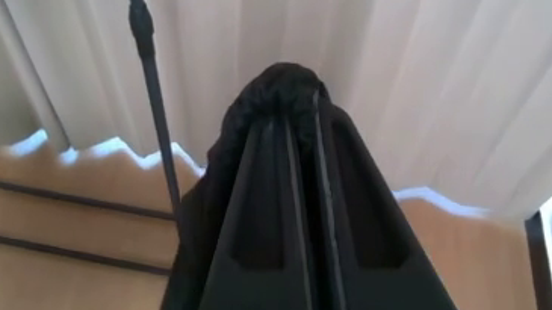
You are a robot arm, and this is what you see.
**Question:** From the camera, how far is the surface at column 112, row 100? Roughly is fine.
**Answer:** 135 centimetres

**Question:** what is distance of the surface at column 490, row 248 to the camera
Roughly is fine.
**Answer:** 147 centimetres

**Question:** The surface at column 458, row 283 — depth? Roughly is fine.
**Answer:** 139 centimetres

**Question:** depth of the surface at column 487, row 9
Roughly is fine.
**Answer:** 93 centimetres

